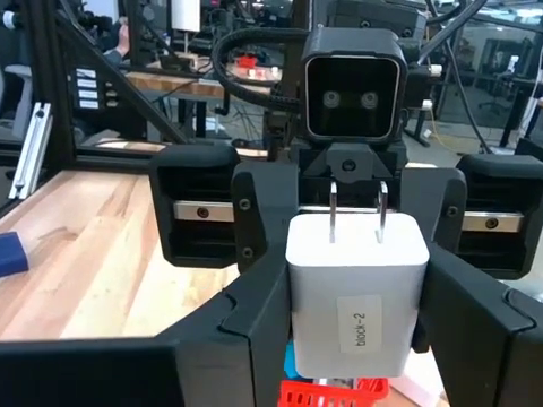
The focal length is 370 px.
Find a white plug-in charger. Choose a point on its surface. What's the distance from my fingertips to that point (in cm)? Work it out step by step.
Where the fingertips would meet: at (362, 262), depth ≈ 10.9 cm
White plug-in charger: at (358, 265), depth ≈ 9.1 cm
Ahead = object depth − fingertip depth = 9.1 − 10.9 = -1.8 cm
Right of the fingertips ≈ -0.3 cm
Down from the fingertips ≈ -0.3 cm
Total distance = √(ahead² + right² + down²) = √((-1.8)² + (-0.3)² + (-0.3)²) = 1.8 cm
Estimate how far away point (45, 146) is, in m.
0.541
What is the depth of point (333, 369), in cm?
10.9
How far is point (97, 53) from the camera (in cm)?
53.4
